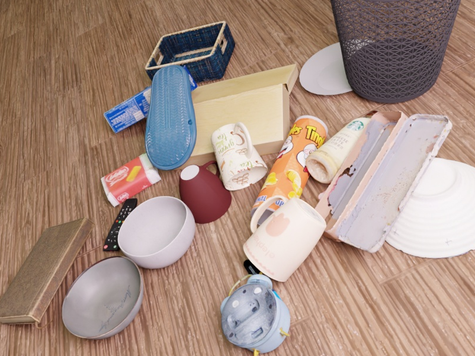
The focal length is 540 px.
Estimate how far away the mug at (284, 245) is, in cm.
79.6
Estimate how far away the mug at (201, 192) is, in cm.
96.6
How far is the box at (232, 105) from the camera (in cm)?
110.1
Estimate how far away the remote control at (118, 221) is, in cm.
104.2
